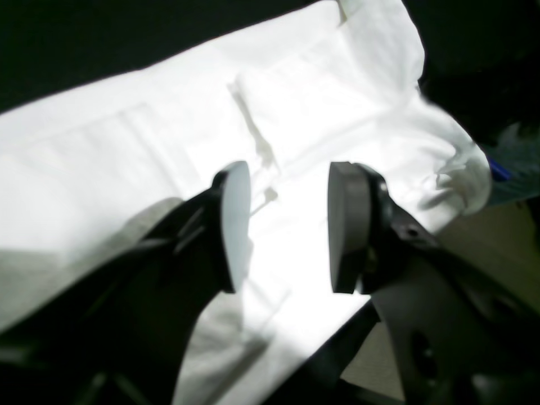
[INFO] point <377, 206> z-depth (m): 0.084
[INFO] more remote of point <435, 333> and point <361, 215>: point <361, 215>
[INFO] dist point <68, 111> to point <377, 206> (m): 0.176
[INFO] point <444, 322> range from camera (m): 0.061
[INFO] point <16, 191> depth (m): 0.158
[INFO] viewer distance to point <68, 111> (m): 0.178
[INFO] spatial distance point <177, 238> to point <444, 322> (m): 0.065
